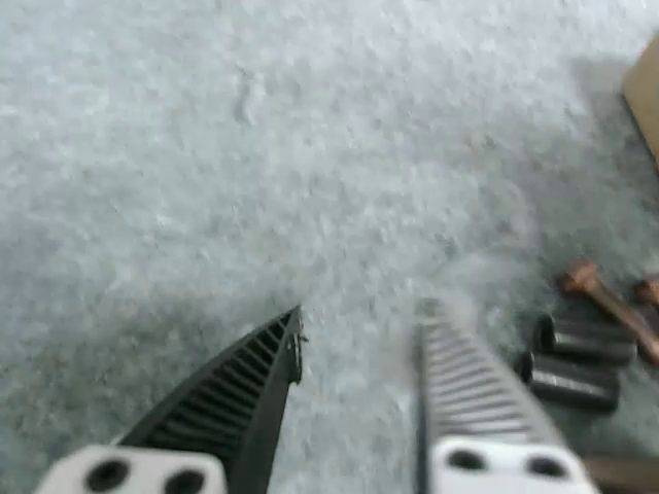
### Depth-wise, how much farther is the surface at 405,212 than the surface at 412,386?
Roughly 1.8 in farther from the camera.

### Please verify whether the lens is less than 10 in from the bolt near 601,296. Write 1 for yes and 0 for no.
1

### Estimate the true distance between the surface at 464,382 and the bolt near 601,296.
My estimate is 5.5 in.

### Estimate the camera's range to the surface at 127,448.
The surface at 127,448 sits about 2.9 in away.

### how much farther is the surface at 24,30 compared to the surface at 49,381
Just about 4.6 in.

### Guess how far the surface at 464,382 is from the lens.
3.7 in from the camera.

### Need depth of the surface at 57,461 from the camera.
Depth: 6.3 in.

